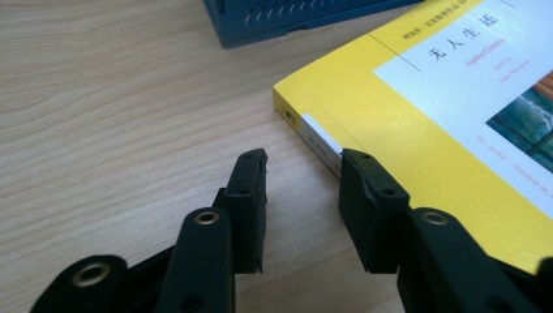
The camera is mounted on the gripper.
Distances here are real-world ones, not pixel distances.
The distance of pixel (391, 232) from pixel (299, 244) is about 1.6 in.
The depth of pixel (178, 201) is 4.5 in.
Checking pixel (30, 127) against pixel (391, 232), the farther from the camera turns out to be pixel (30, 127).
Looking at pixel (480, 26) and pixel (330, 95), what sits nearer the lens is pixel (330, 95).
